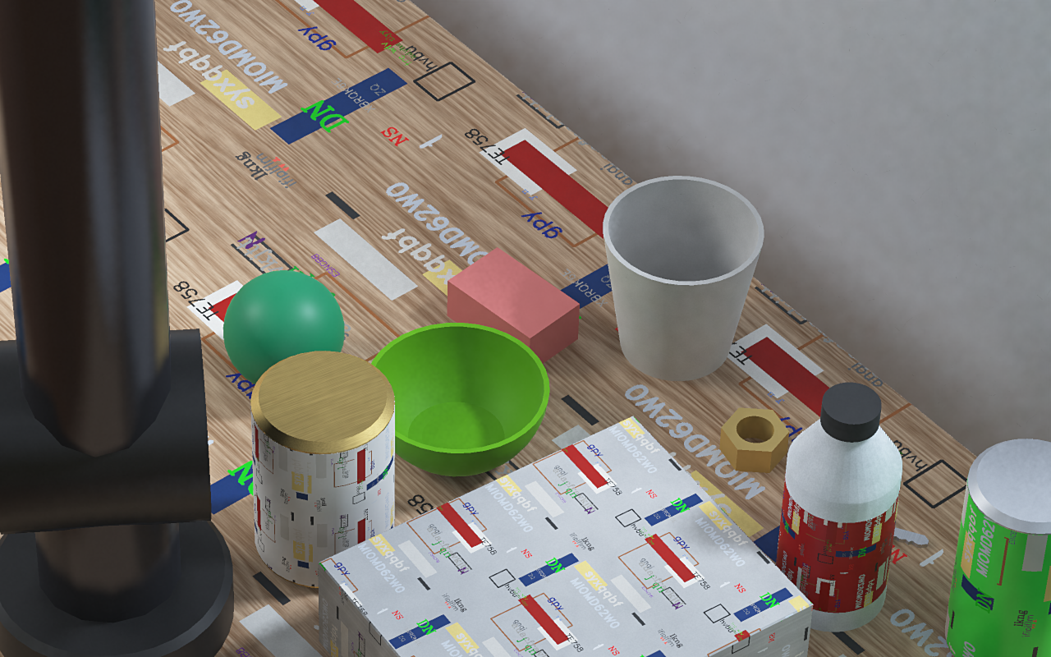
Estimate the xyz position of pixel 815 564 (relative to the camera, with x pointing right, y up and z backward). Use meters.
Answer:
(0.150, -0.122, -2.041)

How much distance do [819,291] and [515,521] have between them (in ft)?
1.52

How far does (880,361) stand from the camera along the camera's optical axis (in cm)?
242.5

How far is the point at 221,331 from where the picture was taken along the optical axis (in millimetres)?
2223

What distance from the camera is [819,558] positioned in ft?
6.68

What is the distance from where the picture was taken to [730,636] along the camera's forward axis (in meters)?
1.99

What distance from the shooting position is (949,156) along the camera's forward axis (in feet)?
7.46

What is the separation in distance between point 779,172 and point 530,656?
21.21 inches

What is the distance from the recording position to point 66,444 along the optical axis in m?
1.92

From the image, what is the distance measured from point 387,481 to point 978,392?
17.97 inches

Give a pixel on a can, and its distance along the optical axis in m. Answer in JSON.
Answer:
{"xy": [320, 460], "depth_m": 2.013}

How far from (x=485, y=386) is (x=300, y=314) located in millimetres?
113

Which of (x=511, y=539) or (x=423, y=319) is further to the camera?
(x=423, y=319)

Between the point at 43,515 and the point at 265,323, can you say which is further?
the point at 265,323

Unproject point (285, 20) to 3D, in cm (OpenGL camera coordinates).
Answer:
(-14.7, 18.8, -242.1)

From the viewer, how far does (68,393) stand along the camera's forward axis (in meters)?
1.89

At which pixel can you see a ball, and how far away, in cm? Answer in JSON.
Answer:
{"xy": [280, 321], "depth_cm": 214.4}

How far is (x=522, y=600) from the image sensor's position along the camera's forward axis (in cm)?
200.0

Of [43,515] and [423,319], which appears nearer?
[43,515]
